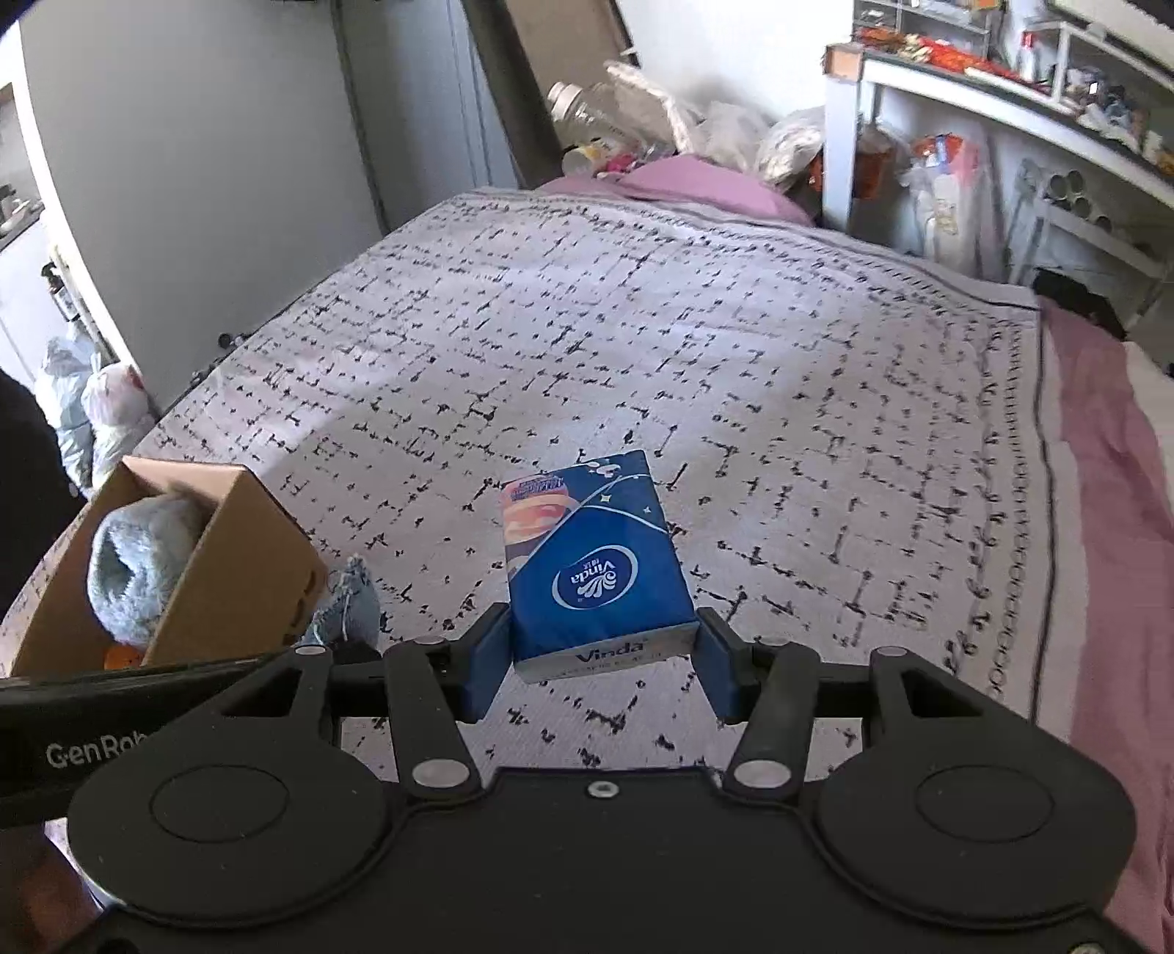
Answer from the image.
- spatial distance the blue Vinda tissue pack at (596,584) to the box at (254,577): 20.0 centimeters
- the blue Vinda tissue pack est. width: 4.4 centimeters
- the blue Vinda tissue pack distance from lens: 13.6 centimeters
